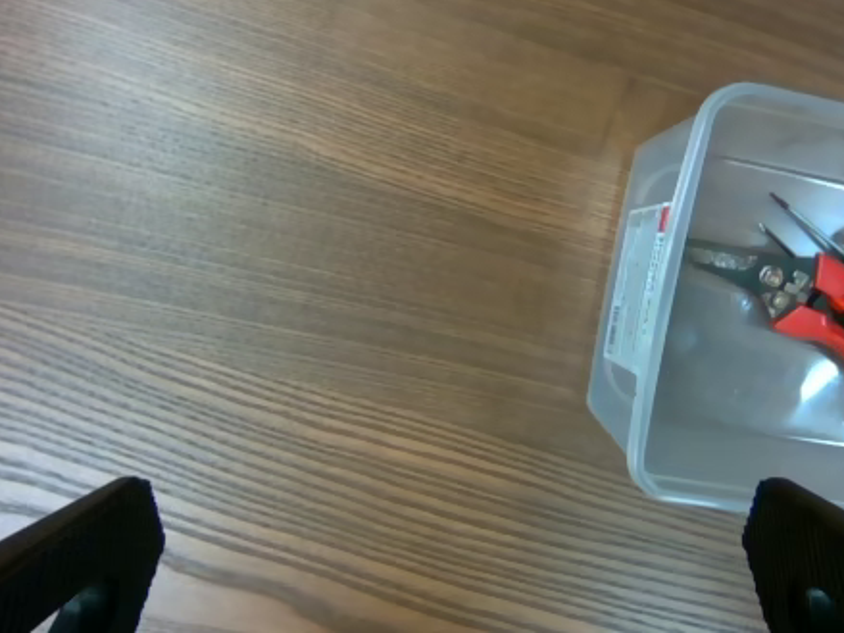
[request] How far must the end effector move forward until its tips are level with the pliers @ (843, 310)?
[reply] 24.5 cm
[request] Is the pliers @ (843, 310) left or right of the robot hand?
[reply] right
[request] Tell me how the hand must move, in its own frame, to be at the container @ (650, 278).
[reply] right 8.6 cm, down 4.7 cm and forward 18.4 cm
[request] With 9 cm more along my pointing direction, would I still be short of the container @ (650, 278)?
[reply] yes
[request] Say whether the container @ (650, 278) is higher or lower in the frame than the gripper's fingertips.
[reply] higher
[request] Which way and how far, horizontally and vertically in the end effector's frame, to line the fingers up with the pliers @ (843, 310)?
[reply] right 22.0 cm and down 9.6 cm
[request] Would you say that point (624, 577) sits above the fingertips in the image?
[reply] no
